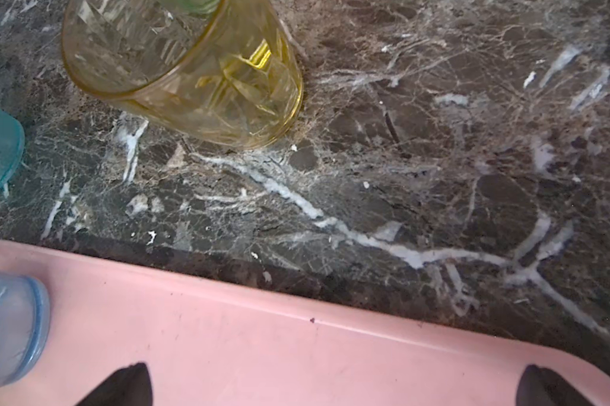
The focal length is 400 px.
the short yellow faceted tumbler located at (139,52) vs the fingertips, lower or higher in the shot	higher
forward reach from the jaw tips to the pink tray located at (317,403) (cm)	5.1
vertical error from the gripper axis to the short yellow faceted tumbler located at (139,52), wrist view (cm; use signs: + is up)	4.5
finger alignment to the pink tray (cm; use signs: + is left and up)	[0.4, -8.1]
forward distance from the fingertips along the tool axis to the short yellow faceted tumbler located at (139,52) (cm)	13.4
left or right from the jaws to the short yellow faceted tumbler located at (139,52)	left
